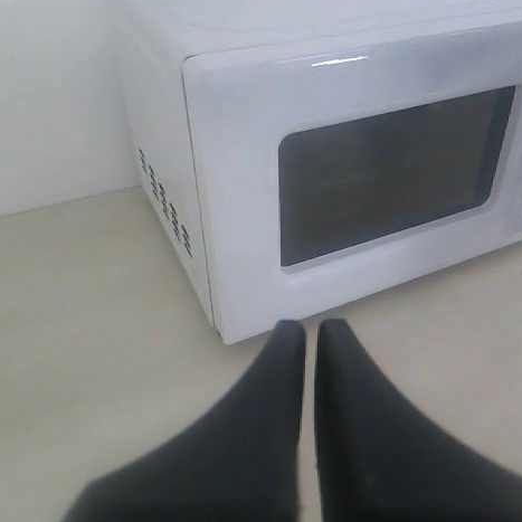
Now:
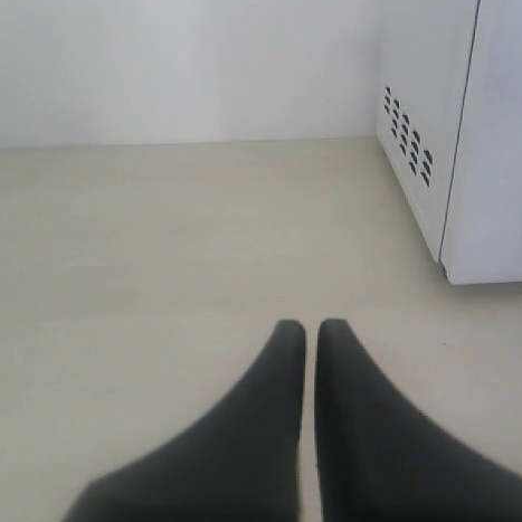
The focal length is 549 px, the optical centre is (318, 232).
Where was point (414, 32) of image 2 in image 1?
[147, 115]
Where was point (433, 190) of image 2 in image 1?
[195, 263]
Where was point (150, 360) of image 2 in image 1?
out of view
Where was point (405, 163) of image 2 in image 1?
[170, 227]
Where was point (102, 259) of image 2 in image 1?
out of view
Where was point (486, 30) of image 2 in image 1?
[199, 151]
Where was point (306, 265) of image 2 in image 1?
[91, 354]
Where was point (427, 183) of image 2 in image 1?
[190, 255]
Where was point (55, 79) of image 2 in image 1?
out of view
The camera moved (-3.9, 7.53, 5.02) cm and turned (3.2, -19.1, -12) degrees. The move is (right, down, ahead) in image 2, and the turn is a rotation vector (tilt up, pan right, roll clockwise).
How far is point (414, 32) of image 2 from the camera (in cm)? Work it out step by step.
Same point in image 1: (147, 115)
Lens distortion: small
Without the rotation = (147, 115) rotated by (-3.2, 19.1, 12) degrees = (358, 138)
Shift in y = 138 - 32 = 106 px
Pixels from centre = 138 - 232 = -94 px
Depth = (focal length × move down - pixels from centre × move ahead) / shift = (549 × 7.53 - (-94) × 5.02) / 106 = (4133.97 - (-471.88)) / 106 = 4605.85 / 106 = 43.5 cm
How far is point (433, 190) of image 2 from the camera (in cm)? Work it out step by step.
Same point in image 1: (195, 263)
Lens distortion: small
Without the rotation = (195, 263) rotated by (-3.2, 19.1, 12) degrees = (372, 286)
Shift in y = 286 - 190 = 96 px
Pixels from centre = 286 - 232 = 54 px
Depth = (focal length × move down - pixels from centre × move ahead) / shift = (549 × 7.53 - 54 × 5.02) / 96 = (4133.97 - 271.08) / 96 = 3862.89 / 96 = 40.2 cm
